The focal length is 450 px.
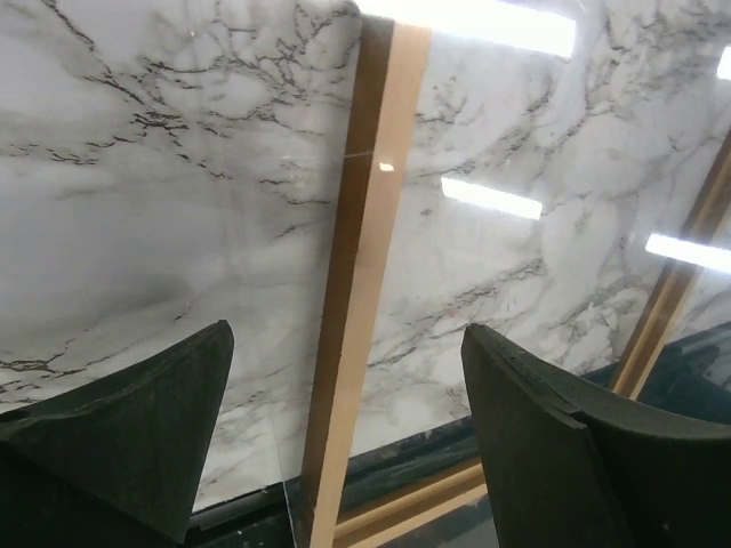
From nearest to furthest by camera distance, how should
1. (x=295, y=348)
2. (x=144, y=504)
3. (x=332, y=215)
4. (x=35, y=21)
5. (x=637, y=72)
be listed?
(x=144, y=504) → (x=35, y=21) → (x=332, y=215) → (x=295, y=348) → (x=637, y=72)

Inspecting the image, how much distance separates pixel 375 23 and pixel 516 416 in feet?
0.43

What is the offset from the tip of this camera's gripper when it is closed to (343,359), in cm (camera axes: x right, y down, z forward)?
(-0.4, 1.5, 4.3)

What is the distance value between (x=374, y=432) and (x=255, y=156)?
0.18 metres

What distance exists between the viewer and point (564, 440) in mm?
76

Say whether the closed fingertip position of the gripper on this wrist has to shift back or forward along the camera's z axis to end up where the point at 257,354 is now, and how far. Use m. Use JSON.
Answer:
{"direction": "forward", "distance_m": 0.044}

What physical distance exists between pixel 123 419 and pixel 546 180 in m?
0.23

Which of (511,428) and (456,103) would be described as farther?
(456,103)

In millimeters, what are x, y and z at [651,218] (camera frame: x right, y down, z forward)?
(204, -44, 320)

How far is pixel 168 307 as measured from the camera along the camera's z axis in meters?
0.16

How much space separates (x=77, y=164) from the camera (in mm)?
129

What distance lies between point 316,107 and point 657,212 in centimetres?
28.0

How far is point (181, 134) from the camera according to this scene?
0.14 meters

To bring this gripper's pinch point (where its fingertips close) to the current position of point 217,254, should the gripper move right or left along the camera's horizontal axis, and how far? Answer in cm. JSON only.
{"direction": "left", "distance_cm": 4.9}

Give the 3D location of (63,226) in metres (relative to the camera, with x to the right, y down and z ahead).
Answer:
(-0.093, -0.016, 0.135)

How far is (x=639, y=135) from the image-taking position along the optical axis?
267 mm

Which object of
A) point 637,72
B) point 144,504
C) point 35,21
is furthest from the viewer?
point 637,72

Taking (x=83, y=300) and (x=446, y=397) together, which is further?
(x=446, y=397)

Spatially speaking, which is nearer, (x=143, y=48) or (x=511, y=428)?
(x=511, y=428)

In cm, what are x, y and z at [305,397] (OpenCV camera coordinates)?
(-3.1, 5.8, 22.1)

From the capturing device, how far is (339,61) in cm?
15.6

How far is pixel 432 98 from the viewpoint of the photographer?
0.596ft

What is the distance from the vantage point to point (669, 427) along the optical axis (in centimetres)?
6.4

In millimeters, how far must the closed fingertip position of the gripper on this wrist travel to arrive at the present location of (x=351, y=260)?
37

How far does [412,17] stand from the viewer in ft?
0.47

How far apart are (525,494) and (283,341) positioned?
5.00 inches

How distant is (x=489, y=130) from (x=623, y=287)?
213 millimetres
